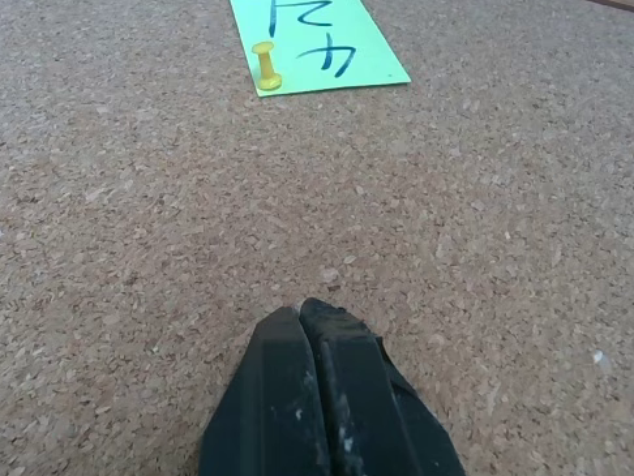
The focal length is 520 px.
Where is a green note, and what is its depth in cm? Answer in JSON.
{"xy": [333, 41], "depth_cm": 17.9}
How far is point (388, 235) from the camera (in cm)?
12.3
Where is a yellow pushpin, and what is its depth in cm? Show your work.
Pixel: (268, 67)
Endpoints: (263, 42), (270, 90)
Span in the image = sqrt((270 - 263)**2 + (90 - 42)**2) = 49 px
Real span ~ 1.4 cm
Depth = focal length * real span / span in the image = 520 * 1.4 / 49 = 14.9 cm
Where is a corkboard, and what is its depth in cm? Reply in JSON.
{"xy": [80, 264], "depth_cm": 11.3}
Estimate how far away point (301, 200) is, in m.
0.129
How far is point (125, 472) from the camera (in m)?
0.087
